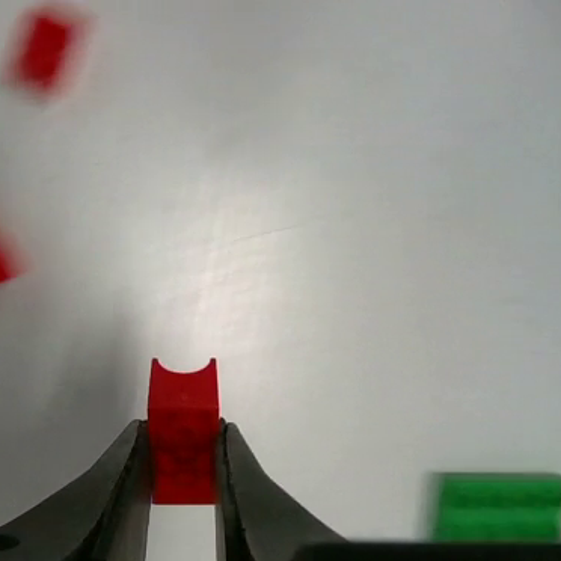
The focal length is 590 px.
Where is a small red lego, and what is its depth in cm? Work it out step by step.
Location: (184, 400)
Edge pixels: (183, 373), (183, 502)
Size in the image = 502 - 373 = 129 px
True size ≈ 3.1 cm
Depth = focal length * true size / size in the image = 590 * 3.1 / 129 = 14.2 cm
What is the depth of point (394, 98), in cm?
21.7
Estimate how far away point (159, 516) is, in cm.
10.7
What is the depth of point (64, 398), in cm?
21.2
